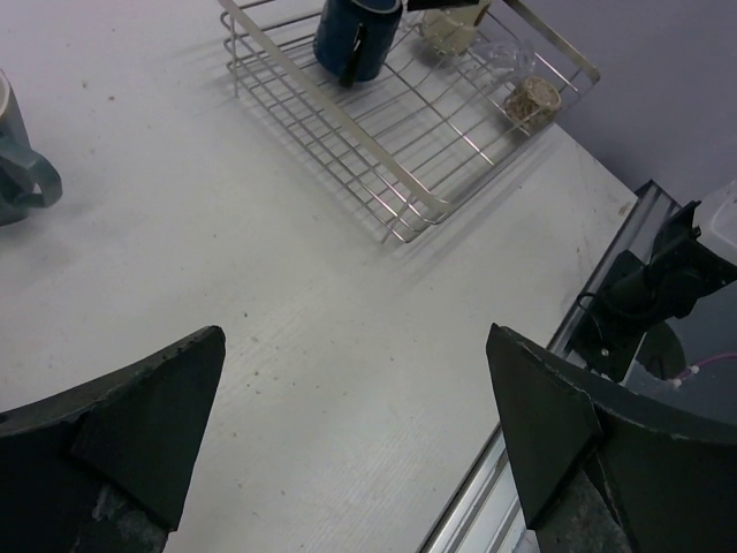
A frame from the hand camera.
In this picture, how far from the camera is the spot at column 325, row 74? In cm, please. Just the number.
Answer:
56
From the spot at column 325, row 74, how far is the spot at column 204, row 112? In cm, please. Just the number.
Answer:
17
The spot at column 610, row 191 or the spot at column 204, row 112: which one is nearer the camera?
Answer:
spot at column 204, row 112
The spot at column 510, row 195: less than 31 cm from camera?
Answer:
No
